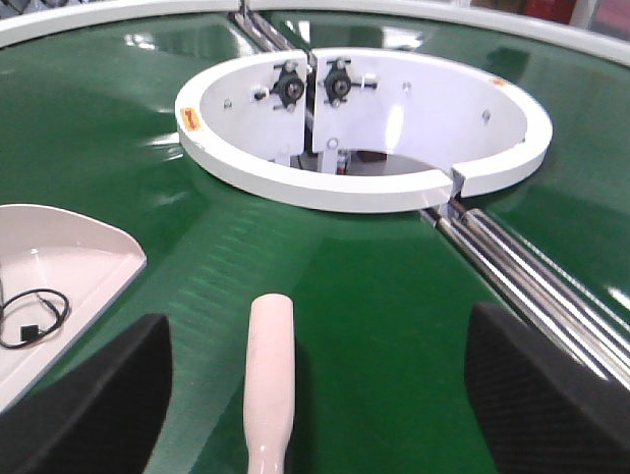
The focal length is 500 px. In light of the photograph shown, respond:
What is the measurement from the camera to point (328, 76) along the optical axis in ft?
3.585

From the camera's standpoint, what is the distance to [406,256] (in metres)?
0.608

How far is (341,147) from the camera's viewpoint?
3.960 feet

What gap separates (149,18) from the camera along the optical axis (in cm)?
133.3

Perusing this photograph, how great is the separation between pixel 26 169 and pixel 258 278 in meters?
0.400

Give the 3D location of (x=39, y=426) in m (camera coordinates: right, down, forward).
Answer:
(-0.043, 0.029, 0.080)

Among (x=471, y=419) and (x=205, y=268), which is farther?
(x=205, y=268)

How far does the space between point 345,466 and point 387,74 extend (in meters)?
0.902

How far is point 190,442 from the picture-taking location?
409 mm

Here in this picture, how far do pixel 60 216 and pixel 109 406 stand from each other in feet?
1.742

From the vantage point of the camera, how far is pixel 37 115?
33.26 inches

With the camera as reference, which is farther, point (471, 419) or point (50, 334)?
point (50, 334)

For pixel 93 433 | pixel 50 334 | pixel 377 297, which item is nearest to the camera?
pixel 93 433

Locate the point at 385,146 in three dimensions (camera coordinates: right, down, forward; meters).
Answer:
(0.164, -0.212, 1.164)

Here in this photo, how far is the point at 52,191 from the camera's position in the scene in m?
0.672

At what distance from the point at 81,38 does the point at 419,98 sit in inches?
31.41

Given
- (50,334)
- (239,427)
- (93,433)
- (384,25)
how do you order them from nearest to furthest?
(93,433)
(239,427)
(50,334)
(384,25)

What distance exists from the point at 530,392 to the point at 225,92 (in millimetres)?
929

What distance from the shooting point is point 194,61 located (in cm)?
110.0

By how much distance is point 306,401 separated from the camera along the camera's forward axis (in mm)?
446

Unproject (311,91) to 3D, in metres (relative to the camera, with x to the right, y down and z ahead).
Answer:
(-0.006, -0.324, 1.106)

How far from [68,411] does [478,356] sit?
3.54 inches

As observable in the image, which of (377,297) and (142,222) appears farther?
(142,222)
